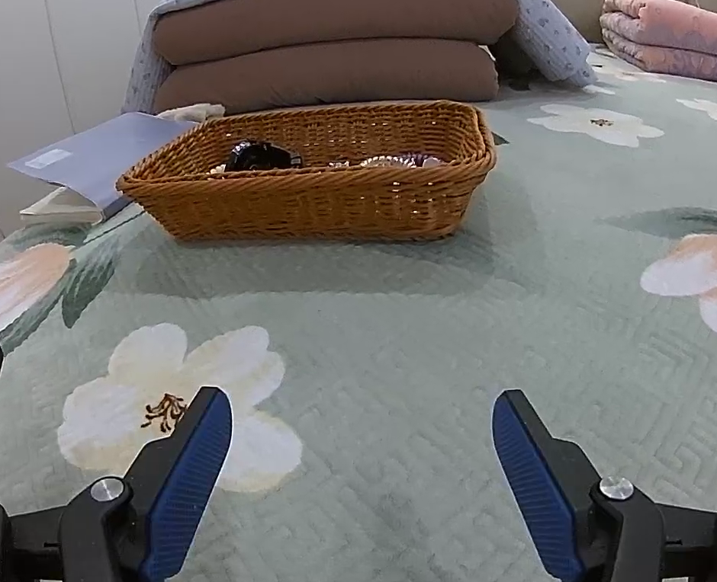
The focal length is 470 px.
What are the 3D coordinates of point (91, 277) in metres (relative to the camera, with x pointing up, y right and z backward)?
(0.009, -0.215, -0.333)

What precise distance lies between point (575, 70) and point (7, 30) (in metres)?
1.422

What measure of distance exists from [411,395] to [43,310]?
28.3 centimetres

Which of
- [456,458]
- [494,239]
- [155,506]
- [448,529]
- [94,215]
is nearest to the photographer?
[155,506]

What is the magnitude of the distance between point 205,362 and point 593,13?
175.7 centimetres

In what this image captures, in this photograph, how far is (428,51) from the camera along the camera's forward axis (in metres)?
0.659

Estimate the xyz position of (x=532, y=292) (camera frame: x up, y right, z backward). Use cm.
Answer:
(-0.1, 10.2, -26.2)

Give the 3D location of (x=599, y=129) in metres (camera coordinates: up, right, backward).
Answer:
(0.204, 0.309, -0.517)

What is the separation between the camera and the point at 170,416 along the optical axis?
0.694 feet

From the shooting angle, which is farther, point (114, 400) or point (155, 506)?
point (114, 400)

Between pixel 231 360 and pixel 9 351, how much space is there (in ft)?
0.597

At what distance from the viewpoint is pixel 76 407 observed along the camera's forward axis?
0.715 ft

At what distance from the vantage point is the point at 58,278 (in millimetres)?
338

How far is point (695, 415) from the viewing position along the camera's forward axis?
0.171m

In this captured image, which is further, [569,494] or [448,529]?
[448,529]

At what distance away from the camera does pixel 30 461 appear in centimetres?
18.7

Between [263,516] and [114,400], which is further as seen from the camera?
[114,400]

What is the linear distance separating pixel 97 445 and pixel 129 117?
22.30 inches

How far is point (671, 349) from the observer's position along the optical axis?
20.7 centimetres

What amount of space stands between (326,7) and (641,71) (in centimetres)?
84.0

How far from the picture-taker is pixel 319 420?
0.205 m

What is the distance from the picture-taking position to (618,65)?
101.9cm

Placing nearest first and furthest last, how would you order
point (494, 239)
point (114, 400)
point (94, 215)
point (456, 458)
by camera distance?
1. point (456, 458)
2. point (114, 400)
3. point (494, 239)
4. point (94, 215)
